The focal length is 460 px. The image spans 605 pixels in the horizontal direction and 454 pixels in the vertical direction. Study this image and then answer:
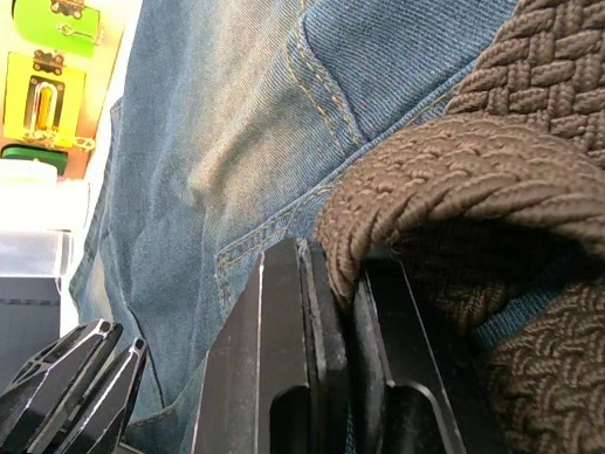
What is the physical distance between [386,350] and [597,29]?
0.062 m

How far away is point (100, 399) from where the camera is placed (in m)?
0.181

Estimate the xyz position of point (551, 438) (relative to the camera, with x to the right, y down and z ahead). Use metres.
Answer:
(0.037, 0.031, 0.065)

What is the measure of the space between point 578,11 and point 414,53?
4.2 centimetres

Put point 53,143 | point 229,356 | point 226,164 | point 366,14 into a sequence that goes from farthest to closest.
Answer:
point 53,143 > point 226,164 > point 366,14 > point 229,356

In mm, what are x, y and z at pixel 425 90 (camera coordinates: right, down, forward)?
(29, -32, 109)

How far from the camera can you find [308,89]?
0.143m

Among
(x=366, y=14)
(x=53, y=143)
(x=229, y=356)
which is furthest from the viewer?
(x=53, y=143)

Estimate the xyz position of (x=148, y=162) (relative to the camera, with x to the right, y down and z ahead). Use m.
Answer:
(-0.093, -0.039, 0.275)

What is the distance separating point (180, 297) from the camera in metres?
0.229

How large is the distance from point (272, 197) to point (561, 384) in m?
0.115

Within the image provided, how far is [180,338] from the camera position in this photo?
0.228 m

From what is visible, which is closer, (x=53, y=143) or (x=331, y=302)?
(x=331, y=302)

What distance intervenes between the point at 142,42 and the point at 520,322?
0.297 metres

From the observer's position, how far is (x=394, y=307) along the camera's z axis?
66 mm

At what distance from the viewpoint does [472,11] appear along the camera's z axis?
98 millimetres

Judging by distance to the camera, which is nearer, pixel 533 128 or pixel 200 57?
pixel 533 128

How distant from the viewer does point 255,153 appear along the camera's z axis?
0.176m

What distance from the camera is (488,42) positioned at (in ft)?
0.305

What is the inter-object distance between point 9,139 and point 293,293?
0.573m

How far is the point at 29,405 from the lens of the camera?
170 millimetres

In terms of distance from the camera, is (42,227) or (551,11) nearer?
(551,11)

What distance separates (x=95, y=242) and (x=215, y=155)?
30.7cm
